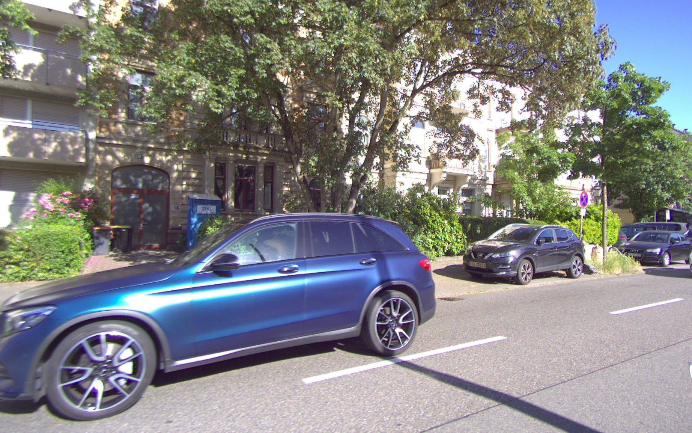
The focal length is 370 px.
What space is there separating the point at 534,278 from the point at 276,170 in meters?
12.3

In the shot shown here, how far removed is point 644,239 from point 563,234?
7.01 metres

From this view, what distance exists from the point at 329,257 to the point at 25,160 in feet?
53.7

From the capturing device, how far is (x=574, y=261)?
38.4 feet

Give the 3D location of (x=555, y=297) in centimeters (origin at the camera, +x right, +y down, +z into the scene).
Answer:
(444, 165, 781)

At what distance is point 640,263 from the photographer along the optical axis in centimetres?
1483

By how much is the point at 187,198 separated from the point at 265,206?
4236 mm

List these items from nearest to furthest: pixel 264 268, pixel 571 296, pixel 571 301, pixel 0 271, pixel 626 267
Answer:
pixel 264 268 → pixel 571 301 → pixel 571 296 → pixel 0 271 → pixel 626 267

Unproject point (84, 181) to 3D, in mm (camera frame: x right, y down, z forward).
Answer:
(-10884, -1395, 15455)

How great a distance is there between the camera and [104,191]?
1575cm

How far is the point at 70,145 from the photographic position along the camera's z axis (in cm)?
1401

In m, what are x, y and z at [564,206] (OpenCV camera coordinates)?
(11.84, -0.53, 19.95)

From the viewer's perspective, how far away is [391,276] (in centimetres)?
435

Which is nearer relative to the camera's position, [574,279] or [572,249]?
[574,279]

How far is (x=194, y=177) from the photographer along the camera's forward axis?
17392 millimetres

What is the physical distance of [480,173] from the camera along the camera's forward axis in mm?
25364

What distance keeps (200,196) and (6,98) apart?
26.9ft

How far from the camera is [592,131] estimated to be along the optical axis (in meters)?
13.2

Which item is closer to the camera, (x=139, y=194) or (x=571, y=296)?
(x=571, y=296)

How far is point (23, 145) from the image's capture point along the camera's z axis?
13307mm

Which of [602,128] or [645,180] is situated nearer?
[602,128]

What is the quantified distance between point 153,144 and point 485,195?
764 inches

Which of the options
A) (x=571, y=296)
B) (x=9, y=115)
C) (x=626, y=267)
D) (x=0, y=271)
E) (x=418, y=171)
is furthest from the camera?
(x=418, y=171)
